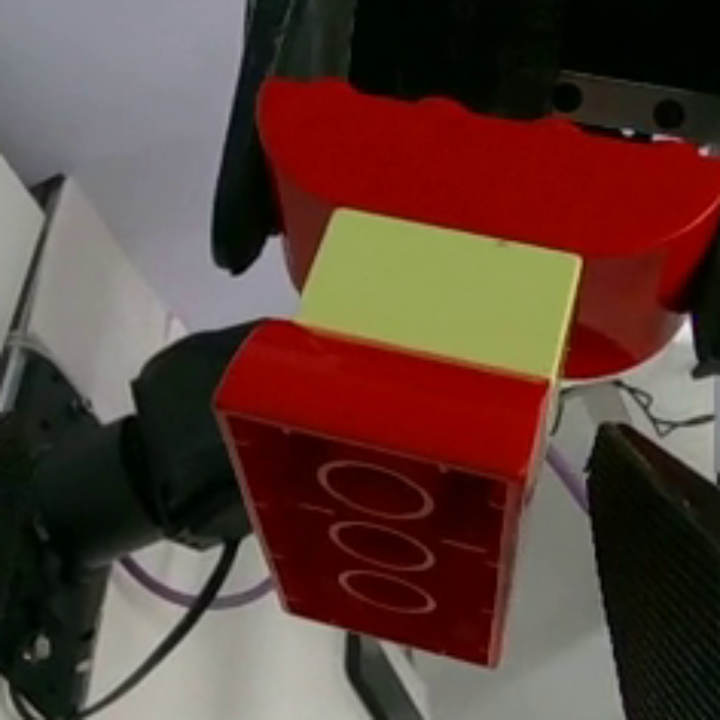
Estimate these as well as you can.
What's the distance to the pale yellow-green lego @ (395, 282) from the camera position, in cm? Roughly is fine. -> 14 centimetres
How long does the pale yellow-green lego @ (395, 282) measure from end to end, in cm? Roughly is fine. -> 3 centimetres
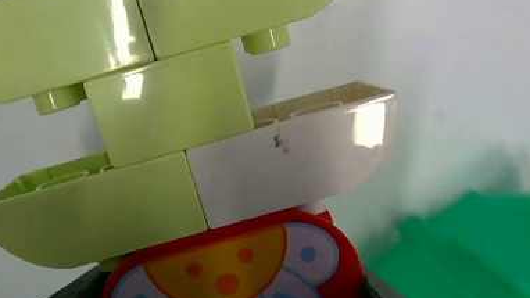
What's the distance to the pale yellow-green lego @ (182, 101) from the camera position, in cm? Roughly is fine. -> 11 centimetres
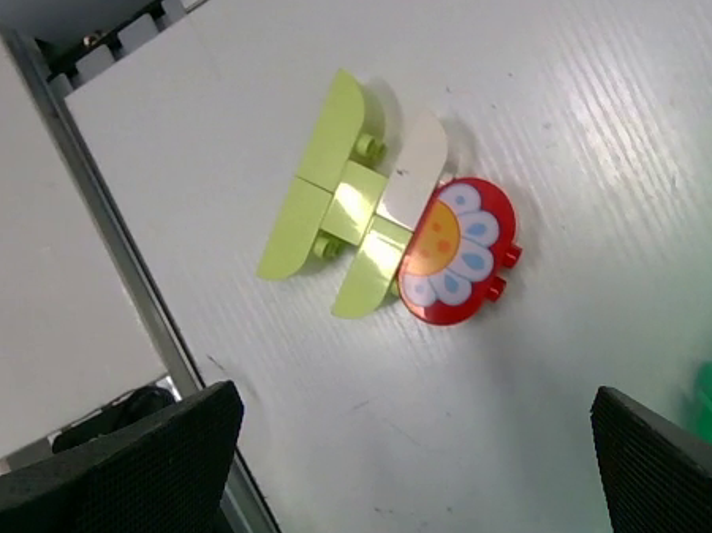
What's the distance to the flower @ (448, 257) from the camera position, in cm? Roughly is fine. -> 26 centimetres
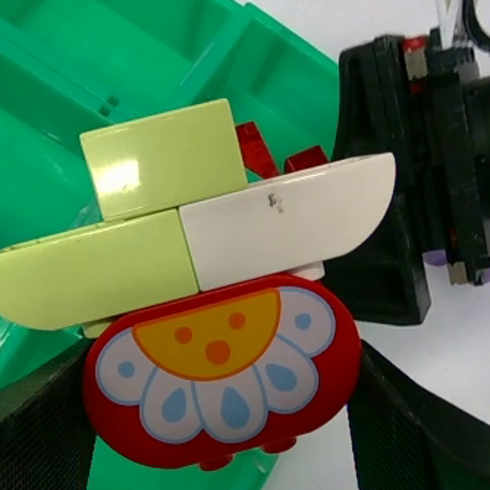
What's the distance to the yellow-green lego @ (151, 165) from the camera position, in cm? Roughly is fine. -> 12 centimetres
